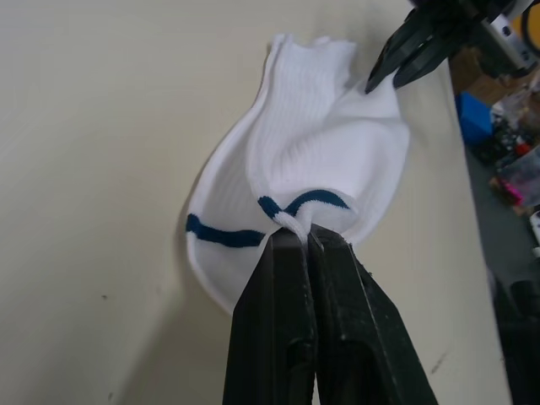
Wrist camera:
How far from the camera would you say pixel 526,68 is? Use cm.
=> 20.0
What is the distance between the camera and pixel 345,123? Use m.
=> 0.188
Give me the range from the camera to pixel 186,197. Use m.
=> 0.149
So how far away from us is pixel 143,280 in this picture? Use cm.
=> 12.2
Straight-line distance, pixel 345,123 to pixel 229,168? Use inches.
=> 3.0
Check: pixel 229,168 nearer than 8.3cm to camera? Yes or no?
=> No.
